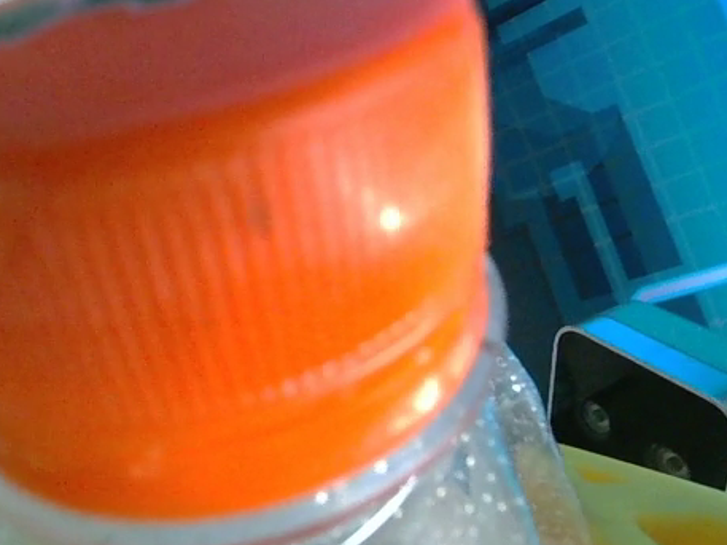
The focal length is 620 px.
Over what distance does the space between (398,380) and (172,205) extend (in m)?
0.030

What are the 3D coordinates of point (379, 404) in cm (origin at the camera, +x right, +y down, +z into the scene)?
(0.2, 1.4, 6.5)

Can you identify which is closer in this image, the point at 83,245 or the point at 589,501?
the point at 83,245

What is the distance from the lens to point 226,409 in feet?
0.190

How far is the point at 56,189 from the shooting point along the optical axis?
2.03 inches

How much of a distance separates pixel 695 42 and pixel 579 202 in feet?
0.597

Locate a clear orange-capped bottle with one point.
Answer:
(185, 215)

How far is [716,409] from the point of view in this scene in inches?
4.93

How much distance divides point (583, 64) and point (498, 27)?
9.9 cm

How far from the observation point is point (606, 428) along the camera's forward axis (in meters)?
0.150

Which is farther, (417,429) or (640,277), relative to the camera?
(640,277)

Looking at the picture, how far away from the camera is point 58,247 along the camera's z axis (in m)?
0.052

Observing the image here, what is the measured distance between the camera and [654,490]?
7.7cm

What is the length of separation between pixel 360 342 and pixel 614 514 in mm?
35

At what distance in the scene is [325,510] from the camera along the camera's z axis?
6.1 cm

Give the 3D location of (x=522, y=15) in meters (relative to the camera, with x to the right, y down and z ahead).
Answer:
(0.170, -0.277, 0.666)

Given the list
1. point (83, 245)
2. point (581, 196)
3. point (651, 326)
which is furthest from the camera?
point (581, 196)

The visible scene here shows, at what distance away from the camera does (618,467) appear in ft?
0.272
